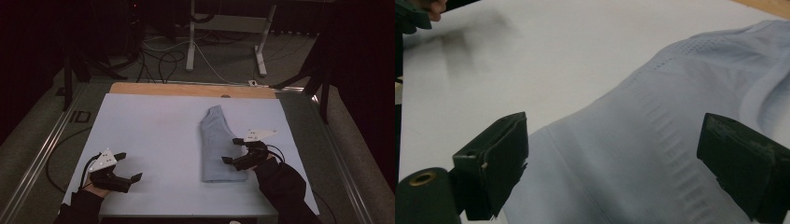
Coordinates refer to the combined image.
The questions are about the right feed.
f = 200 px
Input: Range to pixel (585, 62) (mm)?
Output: 280
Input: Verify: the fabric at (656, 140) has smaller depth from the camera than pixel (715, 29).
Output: yes
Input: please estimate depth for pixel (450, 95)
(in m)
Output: 0.271
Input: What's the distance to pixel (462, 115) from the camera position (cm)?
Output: 24.7
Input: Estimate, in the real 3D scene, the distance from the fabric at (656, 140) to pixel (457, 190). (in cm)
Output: 14.9
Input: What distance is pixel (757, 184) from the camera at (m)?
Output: 0.064
